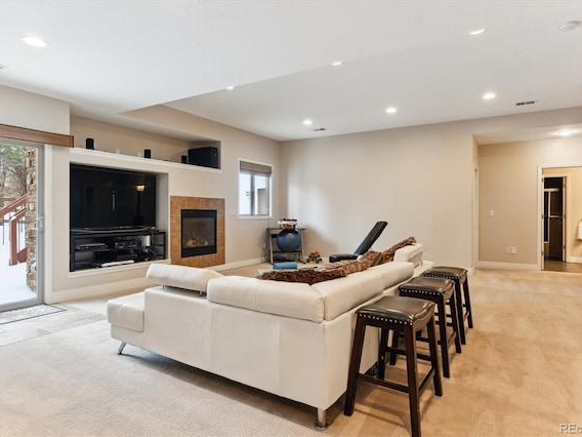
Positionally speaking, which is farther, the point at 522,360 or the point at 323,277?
the point at 522,360

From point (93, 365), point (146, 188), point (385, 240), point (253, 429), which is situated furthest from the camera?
point (385, 240)

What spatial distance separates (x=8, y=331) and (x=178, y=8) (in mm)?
3287

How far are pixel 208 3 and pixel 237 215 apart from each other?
5098mm

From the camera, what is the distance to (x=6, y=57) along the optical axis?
3.29 metres

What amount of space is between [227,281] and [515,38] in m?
3.45

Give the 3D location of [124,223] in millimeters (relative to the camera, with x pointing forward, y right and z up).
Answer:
(5567, -2589, -72)

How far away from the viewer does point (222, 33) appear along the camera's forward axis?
2820 mm

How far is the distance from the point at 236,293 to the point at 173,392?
2.53ft

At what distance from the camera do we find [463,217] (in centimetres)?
626

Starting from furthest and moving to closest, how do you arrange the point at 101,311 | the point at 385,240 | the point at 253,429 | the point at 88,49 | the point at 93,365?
the point at 385,240 > the point at 101,311 > the point at 88,49 > the point at 93,365 > the point at 253,429

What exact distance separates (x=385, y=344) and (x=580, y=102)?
213 inches

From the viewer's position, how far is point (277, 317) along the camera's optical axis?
1.93 metres

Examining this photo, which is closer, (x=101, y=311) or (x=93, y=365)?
(x=93, y=365)

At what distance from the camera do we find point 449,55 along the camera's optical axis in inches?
146

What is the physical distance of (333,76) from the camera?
14.2 feet

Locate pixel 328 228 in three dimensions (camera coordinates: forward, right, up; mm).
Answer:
(7832, 835, -216)

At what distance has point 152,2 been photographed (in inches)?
94.6

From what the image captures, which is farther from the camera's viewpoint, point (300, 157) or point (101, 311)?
point (300, 157)

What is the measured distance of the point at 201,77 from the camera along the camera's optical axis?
373 cm

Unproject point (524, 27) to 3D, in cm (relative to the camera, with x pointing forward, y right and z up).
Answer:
(308, 206, 169)

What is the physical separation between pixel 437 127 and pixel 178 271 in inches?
226

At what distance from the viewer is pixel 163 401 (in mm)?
2122
